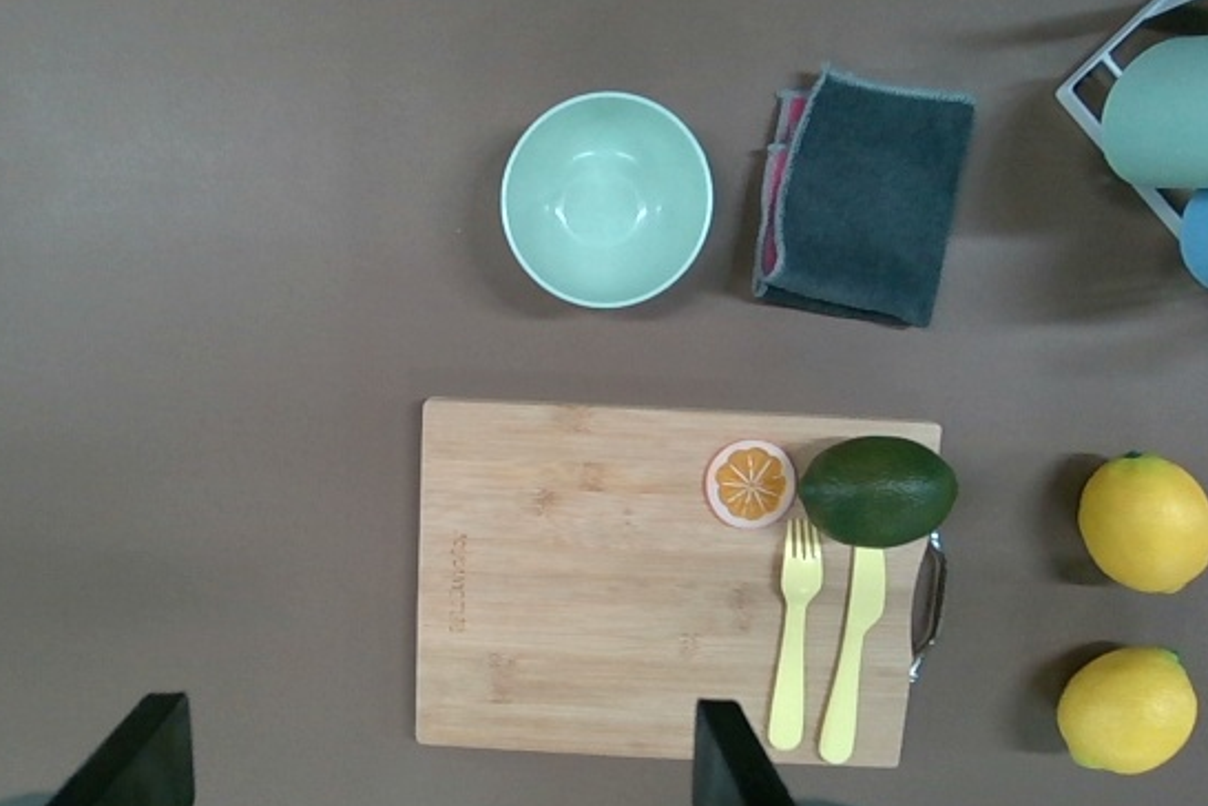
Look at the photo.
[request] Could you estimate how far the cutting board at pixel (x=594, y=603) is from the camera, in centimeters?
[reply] about 56.2 centimeters
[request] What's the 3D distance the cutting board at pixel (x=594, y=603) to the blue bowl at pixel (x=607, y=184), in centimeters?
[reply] about 26.6 centimeters
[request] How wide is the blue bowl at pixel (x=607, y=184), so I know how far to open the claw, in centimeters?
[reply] about 11.9 centimeters
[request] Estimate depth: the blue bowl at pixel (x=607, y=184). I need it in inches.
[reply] about 20.4 inches
